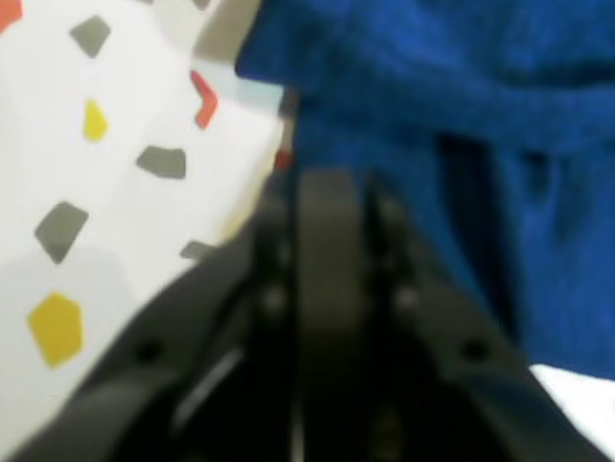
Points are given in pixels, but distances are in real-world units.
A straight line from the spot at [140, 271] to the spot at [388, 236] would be 8.3cm long.
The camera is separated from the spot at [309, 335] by 9.7cm.
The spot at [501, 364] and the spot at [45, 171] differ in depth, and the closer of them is the spot at [501, 364].
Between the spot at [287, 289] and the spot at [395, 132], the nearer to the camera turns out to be the spot at [287, 289].
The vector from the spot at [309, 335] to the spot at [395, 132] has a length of 10.1cm.
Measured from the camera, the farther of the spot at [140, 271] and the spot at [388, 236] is the spot at [140, 271].
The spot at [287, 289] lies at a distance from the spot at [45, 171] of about 8.5cm.
